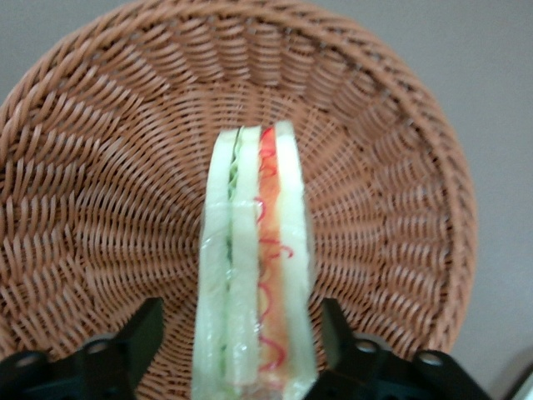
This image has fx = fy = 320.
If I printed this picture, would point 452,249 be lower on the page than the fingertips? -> no
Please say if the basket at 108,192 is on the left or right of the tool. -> left
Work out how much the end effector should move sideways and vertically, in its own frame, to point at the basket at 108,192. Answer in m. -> left 0.10, up 0.05
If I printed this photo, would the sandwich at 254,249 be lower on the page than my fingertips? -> no
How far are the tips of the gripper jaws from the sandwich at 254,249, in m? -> 0.04
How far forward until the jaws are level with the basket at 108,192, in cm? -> 7
